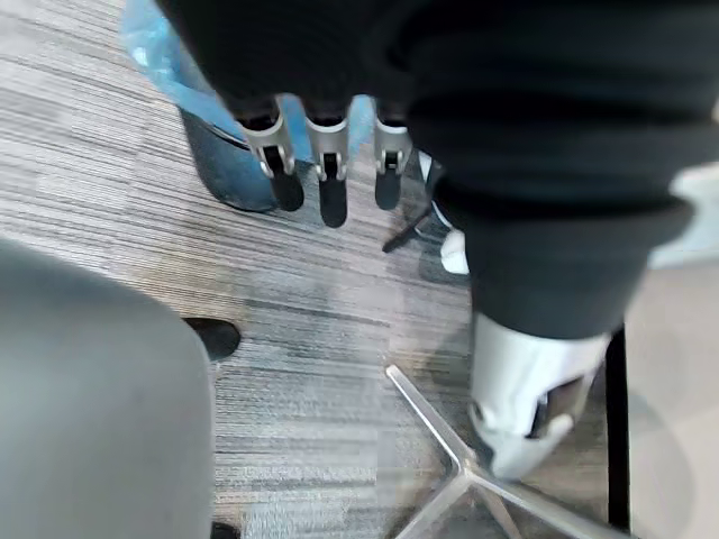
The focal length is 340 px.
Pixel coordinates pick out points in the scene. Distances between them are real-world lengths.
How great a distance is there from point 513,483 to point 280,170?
0.581 m

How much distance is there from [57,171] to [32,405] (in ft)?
1.855

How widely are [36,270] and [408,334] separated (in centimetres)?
59.2

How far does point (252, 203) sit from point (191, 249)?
120mm

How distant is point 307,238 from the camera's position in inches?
24.30

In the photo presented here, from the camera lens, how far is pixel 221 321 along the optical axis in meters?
0.531

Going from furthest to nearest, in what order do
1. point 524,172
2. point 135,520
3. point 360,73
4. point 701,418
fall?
point 701,418
point 135,520
point 360,73
point 524,172

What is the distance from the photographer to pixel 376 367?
0.628m

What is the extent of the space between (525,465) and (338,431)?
558 millimetres

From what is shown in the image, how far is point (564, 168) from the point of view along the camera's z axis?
0.133 ft

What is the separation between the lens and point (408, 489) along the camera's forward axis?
0.614m

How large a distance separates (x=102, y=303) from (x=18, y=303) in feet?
0.079

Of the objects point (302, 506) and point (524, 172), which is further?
point (302, 506)

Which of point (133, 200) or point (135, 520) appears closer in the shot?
point (135, 520)

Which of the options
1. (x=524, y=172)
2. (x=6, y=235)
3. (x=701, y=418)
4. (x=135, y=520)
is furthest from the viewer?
(x=701, y=418)

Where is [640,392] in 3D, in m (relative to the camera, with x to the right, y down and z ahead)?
(0.623, 0.263, 0.782)

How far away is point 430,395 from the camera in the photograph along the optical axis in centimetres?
65.9

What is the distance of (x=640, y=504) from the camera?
2.394 ft

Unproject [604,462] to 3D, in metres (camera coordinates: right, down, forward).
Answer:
(0.549, 0.430, 0.793)

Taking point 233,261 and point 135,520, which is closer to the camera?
point 135,520

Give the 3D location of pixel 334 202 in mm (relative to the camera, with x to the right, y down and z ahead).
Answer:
(-17, -36, 161)

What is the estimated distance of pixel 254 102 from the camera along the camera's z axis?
0.099m

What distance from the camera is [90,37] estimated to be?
0.533 metres
